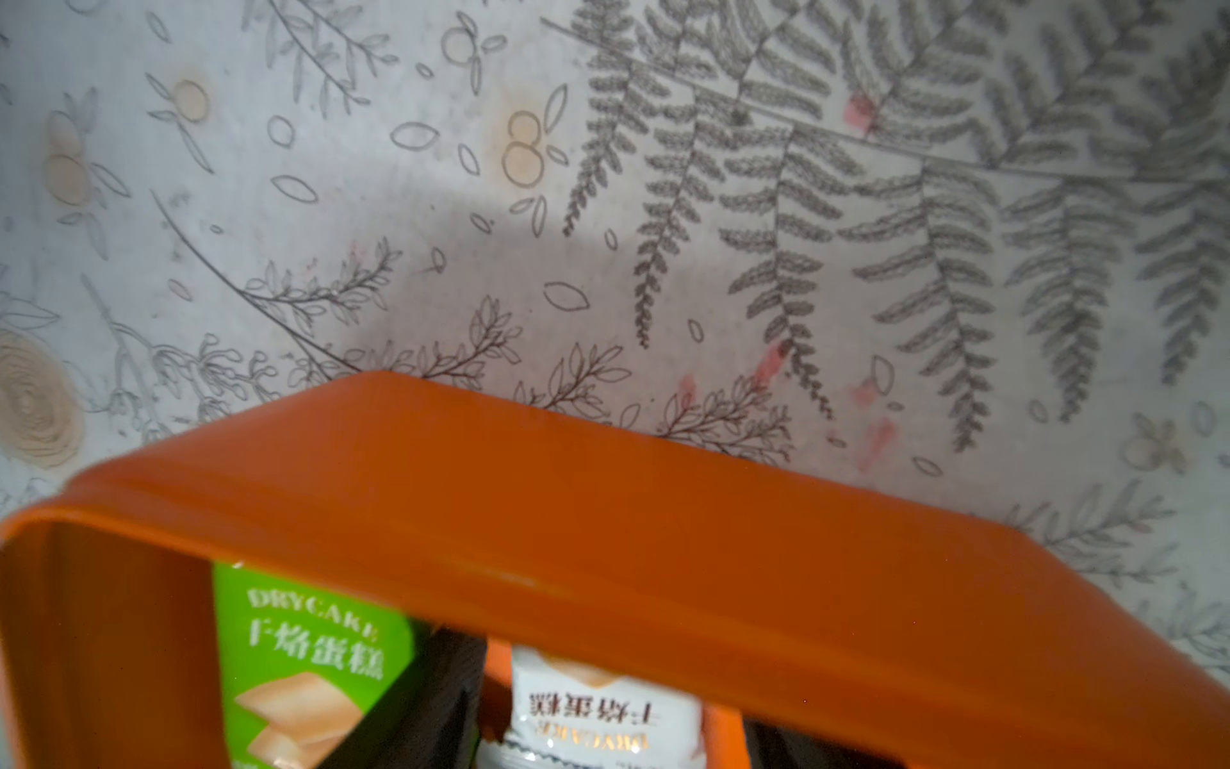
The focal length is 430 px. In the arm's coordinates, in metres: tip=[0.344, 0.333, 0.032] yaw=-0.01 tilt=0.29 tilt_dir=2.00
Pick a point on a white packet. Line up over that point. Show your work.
White packet: pixel (596, 719)
Going straight down, the gripper lands at: (619, 580)
Offset right in the picture: about -0.003 m
Offset up in the picture: about -0.022 m
Picture right, in the arm's axes = (cos(yaw), sin(yaw)) = (cos(-0.01), sin(-0.01)) = (1.000, -0.010)
Picture up, in the arm's axes = (-sin(yaw), cos(yaw)) = (0.010, 1.000)
Move = offset right * picture right + offset up * picture up = -0.003 * (1.000, -0.010) + (-0.022) * (0.010, 1.000) = (-0.003, -0.022) m
Target = tip + move = (0.344, 0.333) + (-0.003, -0.022) = (0.341, 0.311) m
Length of the move = sqrt((-0.003)^2 + (-0.022)^2) = 0.022 m
Lined up before the move (within 0.02 m)? 0.022 >= 0.02, so no
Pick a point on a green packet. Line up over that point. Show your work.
Green packet: pixel (313, 650)
Going straight down, the gripper lands at: (619, 580)
Offset right in the picture: about -0.058 m
Offset up in the picture: about 0.001 m
Picture right, in the arm's axes = (cos(yaw), sin(yaw)) = (cos(-0.01), sin(-0.01)) = (1.000, -0.010)
Picture up, in the arm's axes = (-sin(yaw), cos(yaw)) = (0.010, 1.000)
Move = offset right * picture right + offset up * picture up = -0.058 * (1.000, -0.010) + 0.001 * (0.010, 1.000) = (-0.058, 0.002) m
Target = tip + move = (0.344, 0.333) + (-0.058, 0.002) = (0.286, 0.335) m
Length of the move = sqrt((-0.058)^2 + 0.002^2) = 0.058 m
Lined up before the move (within 0.02 m)? 0.058 >= 0.02, so no
